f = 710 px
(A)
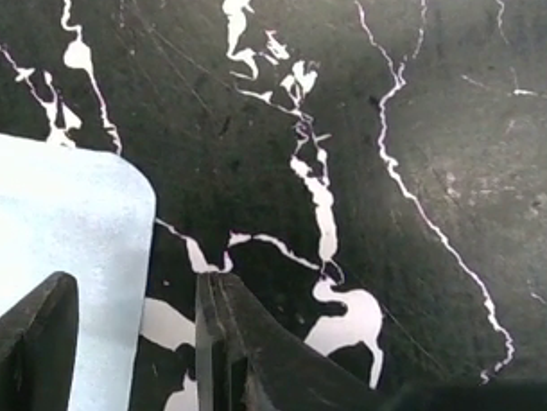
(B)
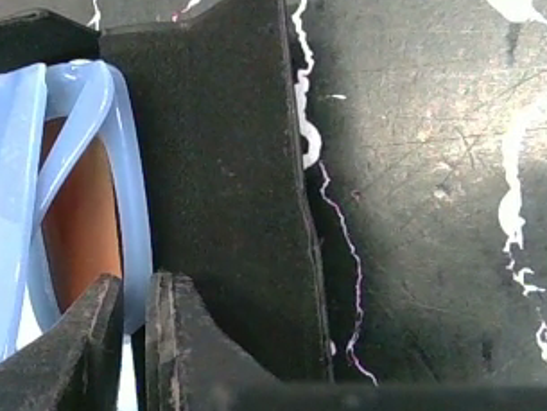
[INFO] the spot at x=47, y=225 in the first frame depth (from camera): 0.176 m
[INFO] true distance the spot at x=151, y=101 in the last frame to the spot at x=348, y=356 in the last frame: 0.072 m
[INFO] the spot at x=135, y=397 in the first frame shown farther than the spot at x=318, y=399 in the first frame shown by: 0.105 m
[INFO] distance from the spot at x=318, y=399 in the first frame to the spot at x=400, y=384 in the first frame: 0.101 m
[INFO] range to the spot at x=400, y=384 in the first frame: 0.176 m
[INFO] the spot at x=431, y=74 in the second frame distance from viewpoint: 0.146 m
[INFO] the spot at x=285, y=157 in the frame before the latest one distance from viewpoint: 0.166 m
